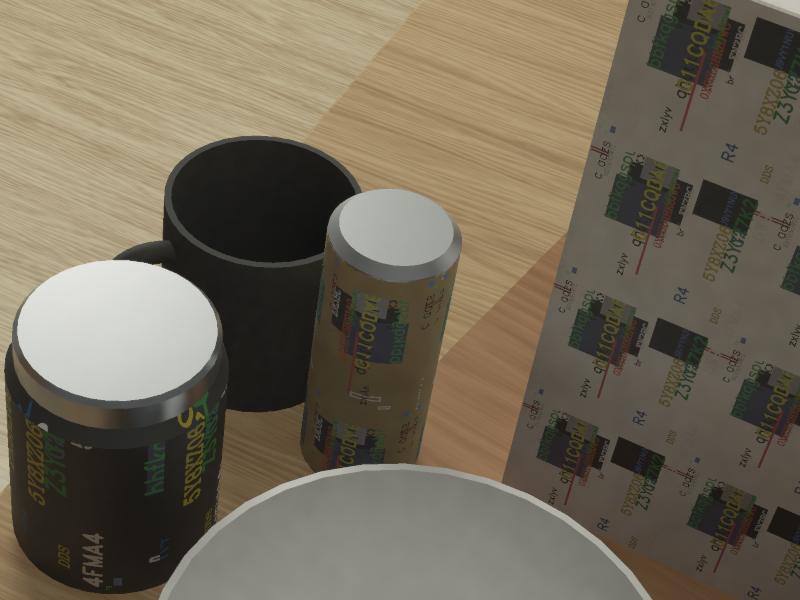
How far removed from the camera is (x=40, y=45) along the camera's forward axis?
77.57 inches

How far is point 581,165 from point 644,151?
319mm

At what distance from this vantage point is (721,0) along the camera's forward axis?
54.4 cm

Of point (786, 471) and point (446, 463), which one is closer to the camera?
point (786, 471)

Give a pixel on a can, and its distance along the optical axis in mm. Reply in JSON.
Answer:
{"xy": [378, 329], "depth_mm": 653}

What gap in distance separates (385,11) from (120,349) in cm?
154.9

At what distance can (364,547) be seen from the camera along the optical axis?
25.77 inches

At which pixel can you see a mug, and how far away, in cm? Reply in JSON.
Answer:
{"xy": [256, 223], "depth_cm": 78.5}

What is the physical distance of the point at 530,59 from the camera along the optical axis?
97.7 cm

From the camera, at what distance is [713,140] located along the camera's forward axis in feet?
1.90

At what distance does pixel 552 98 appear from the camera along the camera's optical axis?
95.2cm

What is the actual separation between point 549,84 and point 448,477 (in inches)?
14.94

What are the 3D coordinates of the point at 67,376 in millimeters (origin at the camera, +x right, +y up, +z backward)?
(-119, -27, -600)

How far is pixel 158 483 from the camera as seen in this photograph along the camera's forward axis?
24.64 inches

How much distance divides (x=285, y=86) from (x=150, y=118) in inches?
6.78

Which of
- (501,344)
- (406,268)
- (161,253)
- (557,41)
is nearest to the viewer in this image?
(406,268)

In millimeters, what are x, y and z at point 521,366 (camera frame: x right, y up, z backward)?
(58, -32, -794)

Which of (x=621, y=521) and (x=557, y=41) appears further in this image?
(x=557, y=41)

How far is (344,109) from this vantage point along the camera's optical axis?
0.92 meters
